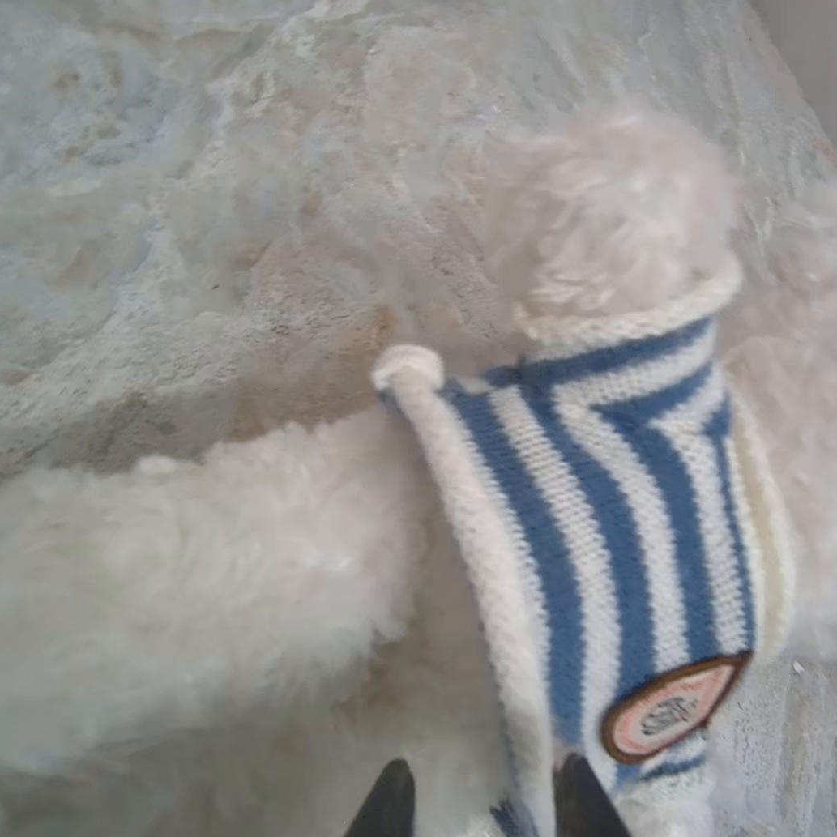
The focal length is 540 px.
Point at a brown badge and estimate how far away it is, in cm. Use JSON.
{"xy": [669, 707], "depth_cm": 12.1}
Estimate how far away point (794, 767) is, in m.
0.27
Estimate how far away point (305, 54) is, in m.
0.28
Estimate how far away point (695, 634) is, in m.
0.12
